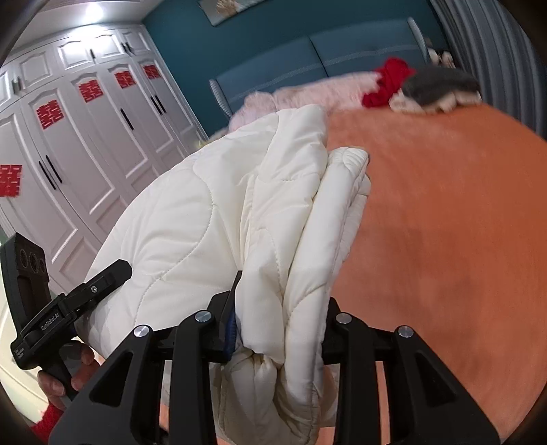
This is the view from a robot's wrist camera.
Prompt: Camera distance of the spot at (209,163)?
A. 22.4 centimetres
B. 15.8 centimetres
C. 11.1 centimetres
D. 31.9 centimetres
Response: B

Prompt: Is the spot at (189,167) more remote from the camera than the spot at (198,107)?
A. No
B. Yes
Response: A

Prompt: How do the spot at (364,77) and the spot at (190,333) compare, which is closer to the camera?
A. the spot at (364,77)
B. the spot at (190,333)
Response: B

Prompt: Which has more distance from the camera: the spot at (356,113) or the spot at (151,77)?
A. the spot at (356,113)
B. the spot at (151,77)
Response: B

Prompt: how far the spot at (209,163) from the spot at (198,107)
A. 472.1 centimetres
B. 220.3 centimetres
Response: B

